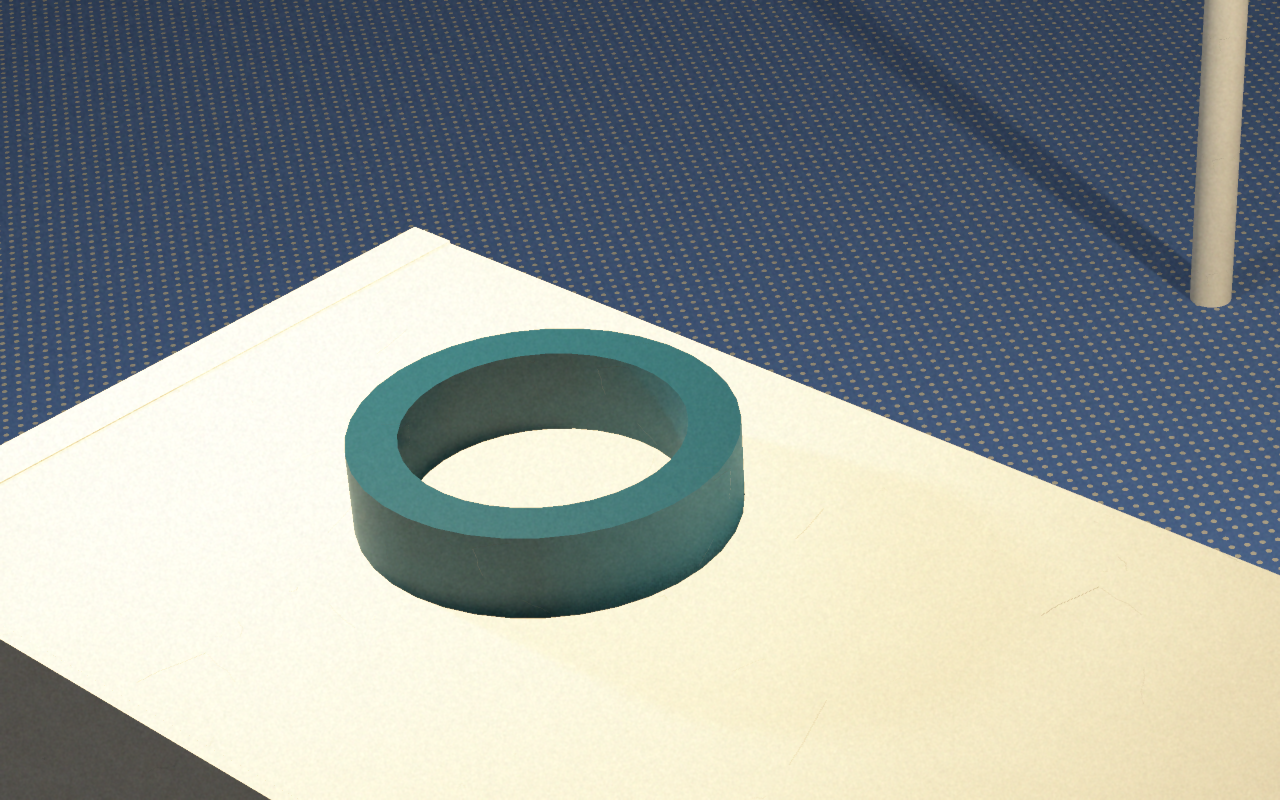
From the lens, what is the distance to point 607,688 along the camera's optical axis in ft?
2.294

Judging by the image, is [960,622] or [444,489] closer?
[960,622]

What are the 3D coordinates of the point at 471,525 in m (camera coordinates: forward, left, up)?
(0.720, 0.042, -0.031)

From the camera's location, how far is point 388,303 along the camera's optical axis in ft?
2.849

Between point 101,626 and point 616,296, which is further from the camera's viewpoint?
point 616,296

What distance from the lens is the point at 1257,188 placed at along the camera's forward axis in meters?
2.133

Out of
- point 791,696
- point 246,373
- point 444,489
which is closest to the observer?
point 791,696

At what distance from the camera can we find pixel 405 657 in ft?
2.344

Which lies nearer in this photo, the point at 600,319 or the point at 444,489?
the point at 444,489

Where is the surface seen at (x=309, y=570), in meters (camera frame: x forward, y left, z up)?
(0.749, 0.085, -0.044)

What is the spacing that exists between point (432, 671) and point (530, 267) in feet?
4.564

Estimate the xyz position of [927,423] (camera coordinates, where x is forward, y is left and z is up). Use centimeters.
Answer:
(188.0, -18.6, -1.5)

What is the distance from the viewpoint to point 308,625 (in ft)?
2.390

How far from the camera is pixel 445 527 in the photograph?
28.32 inches

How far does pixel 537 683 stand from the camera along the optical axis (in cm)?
70.2

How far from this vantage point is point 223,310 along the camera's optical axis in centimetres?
206.1

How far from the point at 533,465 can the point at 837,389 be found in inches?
45.17

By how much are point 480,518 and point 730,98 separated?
161.7 cm

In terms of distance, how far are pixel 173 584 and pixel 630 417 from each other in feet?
0.434

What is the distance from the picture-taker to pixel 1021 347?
6.418 ft

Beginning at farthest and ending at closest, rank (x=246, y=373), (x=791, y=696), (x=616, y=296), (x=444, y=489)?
(x=616, y=296), (x=246, y=373), (x=444, y=489), (x=791, y=696)

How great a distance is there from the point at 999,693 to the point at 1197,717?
0.046 m

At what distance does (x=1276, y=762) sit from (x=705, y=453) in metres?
0.166
